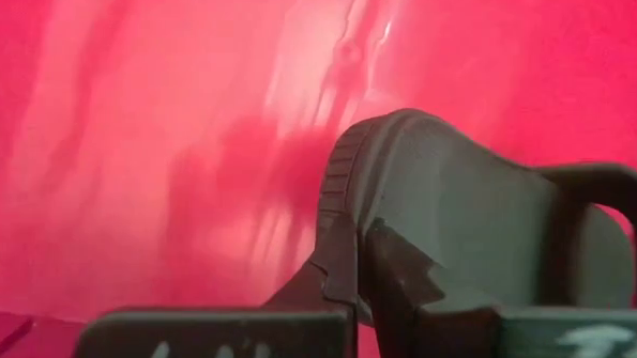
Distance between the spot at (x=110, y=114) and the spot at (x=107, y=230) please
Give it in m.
0.07

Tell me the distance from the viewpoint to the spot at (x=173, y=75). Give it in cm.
20

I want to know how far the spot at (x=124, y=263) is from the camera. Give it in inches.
8

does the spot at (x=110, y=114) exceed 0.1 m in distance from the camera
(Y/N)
Y

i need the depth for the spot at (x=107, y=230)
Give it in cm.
20

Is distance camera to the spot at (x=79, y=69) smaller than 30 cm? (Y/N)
Y

